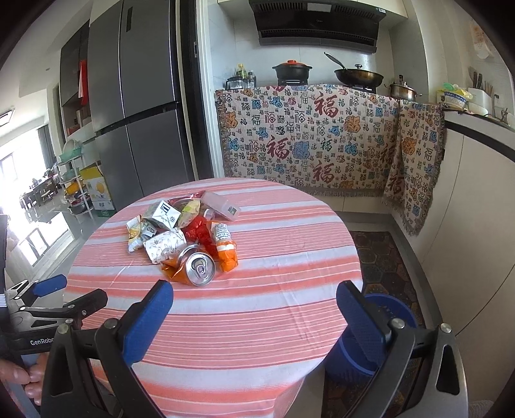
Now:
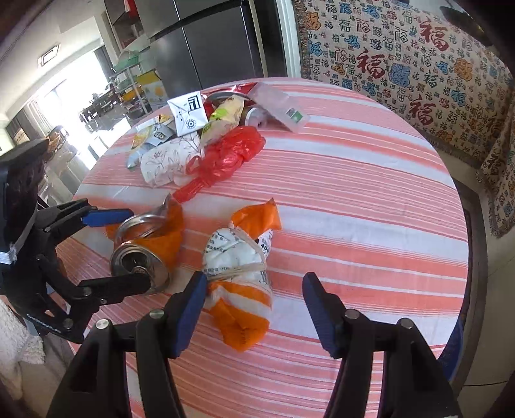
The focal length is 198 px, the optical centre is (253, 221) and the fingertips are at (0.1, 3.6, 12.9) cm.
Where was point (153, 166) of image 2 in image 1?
[155, 249]
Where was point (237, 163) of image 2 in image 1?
[206, 240]
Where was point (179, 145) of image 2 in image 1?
[169, 235]
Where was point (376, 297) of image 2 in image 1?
[300, 284]
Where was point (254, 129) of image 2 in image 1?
[211, 221]
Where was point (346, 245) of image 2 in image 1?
[275, 268]
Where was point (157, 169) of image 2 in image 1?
[157, 251]
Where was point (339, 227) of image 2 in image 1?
[270, 261]
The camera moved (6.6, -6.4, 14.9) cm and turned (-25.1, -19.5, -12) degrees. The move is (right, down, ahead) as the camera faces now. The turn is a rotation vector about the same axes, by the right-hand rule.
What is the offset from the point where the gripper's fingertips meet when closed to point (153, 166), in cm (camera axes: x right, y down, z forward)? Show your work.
In image 1: (155, 249)
Lens distortion: large, but it has little effect on this depth
Without the rotation = (155, 249) rotated by (25.1, 19.5, 12) degrees = (232, 148)
Shift in x = 232 - 153 = 79 px
Pixels from centre = 232 - 253 = -21 px
Depth = (focal length × move right - pixels from centre × move ahead) / shift = (198 × 6.6 - (-21) × 14.9) / 79 = (1306.8 - (-312.9)) / 79 = 1619.7 / 79 = 20.5 cm
Right of the camera ≈ -11.7 cm
Down from the camera ≈ -6.4 cm
From the fingertips = (right, down, depth) - fingertips = (-11.7, -6.4, 20.5) - (0.1, 3.6, 12.9) = (-11.8, -10.0, 7.6) cm
If I closed now, would that point be between the fingertips? no
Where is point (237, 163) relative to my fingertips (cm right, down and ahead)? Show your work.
In image 1: (206, 240)
Lens distortion: small
Without the rotation = (206, 240) rotated by (25.1, 19.5, 12) degrees = (281, 147)
Shift in x = 281 - 237 = 44 px
Pixels from centre = 281 - 253 = 28 px
Depth = (focal length × move right - pixels from centre × move ahead) / shift = (198 × 6.6 - 28 × 14.9) / 44 = (1306.8 - 417.2) / 44 = 889.6 / 44 = 20.2 cm
Right of the camera ≈ -1.7 cm
Down from the camera ≈ -6.1 cm
From the fingertips = (right, down, depth) - fingertips = (-1.7, -6.1, 20.2) - (0.1, 3.6, 12.9) = (-1.8, -9.7, 7.3) cm
If I closed now, would that point be between the fingertips? no
